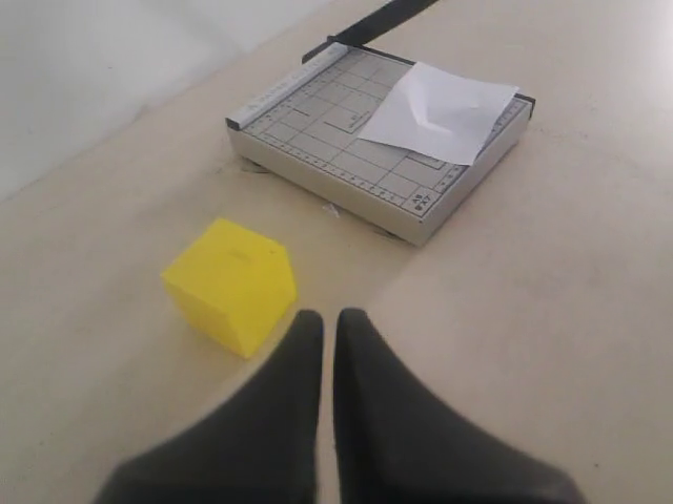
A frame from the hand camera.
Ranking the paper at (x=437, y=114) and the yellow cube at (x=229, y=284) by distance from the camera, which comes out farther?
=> The paper.
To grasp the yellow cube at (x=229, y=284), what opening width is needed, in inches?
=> 3.2 in.
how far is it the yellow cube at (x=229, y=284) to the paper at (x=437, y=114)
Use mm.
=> 249 mm.
